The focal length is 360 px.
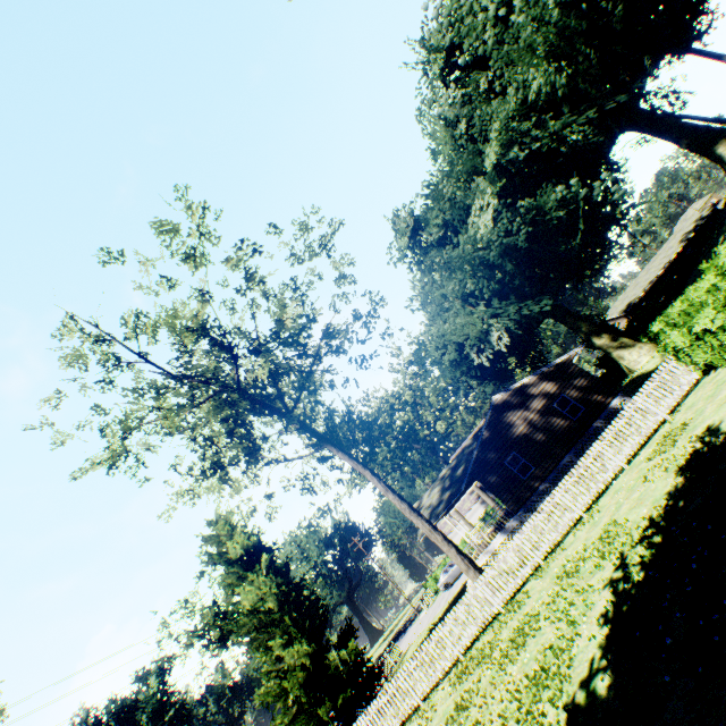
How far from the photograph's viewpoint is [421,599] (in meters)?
42.0

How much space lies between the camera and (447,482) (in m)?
27.4

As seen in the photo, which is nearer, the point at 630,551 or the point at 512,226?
the point at 630,551

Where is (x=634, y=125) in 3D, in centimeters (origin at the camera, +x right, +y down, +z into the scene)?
(2354, -2059, 3145)

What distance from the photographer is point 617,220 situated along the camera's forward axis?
2567cm

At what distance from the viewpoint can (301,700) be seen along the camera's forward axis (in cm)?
2081

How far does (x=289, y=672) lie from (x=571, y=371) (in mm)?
25362

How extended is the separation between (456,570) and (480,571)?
24242mm

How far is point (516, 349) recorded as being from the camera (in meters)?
35.2

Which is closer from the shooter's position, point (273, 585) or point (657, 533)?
point (657, 533)

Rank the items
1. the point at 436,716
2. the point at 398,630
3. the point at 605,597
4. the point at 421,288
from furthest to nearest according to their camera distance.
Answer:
1. the point at 398,630
2. the point at 421,288
3. the point at 436,716
4. the point at 605,597

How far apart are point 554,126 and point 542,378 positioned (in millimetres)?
20523

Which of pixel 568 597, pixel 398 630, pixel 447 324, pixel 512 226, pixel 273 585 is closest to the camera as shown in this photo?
pixel 568 597

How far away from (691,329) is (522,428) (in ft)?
43.9

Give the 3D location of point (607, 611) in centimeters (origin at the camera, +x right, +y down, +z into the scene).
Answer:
(519, 529, 771)

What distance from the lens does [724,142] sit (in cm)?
2839

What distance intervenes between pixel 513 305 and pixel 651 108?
36.6m

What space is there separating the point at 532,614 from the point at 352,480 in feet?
121

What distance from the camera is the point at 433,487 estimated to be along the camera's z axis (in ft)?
96.4

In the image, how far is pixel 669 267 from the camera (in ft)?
177

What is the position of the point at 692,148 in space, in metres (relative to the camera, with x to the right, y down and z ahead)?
(27.01, -17.62, 29.75)

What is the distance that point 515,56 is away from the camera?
23.6 m
